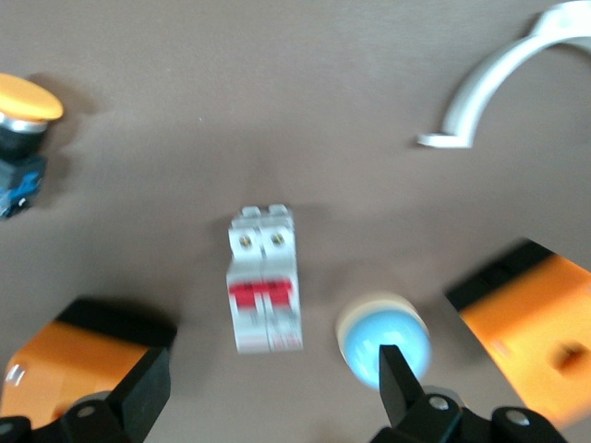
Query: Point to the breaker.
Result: (264, 281)
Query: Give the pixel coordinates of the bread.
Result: not in frame
